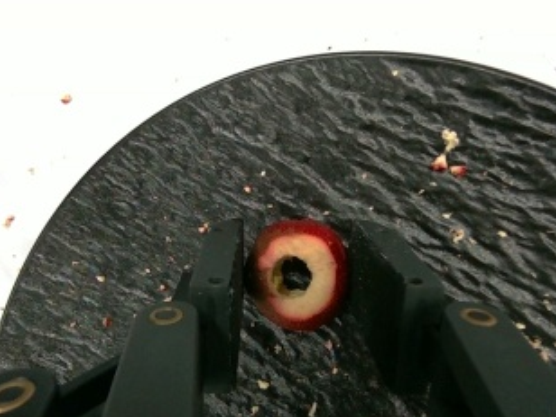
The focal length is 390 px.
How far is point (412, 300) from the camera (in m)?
0.069
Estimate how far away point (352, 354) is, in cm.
11.0
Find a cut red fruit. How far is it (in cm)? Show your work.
Location: (296, 264)
Edges: (296, 221), (296, 329)
Size in pixels = 329 - 221 = 108 px
Physical size ≈ 2.3 cm
Depth = focal length × physical size / size in pixels = 390 × 2.3 / 108 = 8.3 cm
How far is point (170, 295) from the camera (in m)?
0.123
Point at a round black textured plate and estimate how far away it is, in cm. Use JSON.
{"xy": [313, 130], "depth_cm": 11.3}
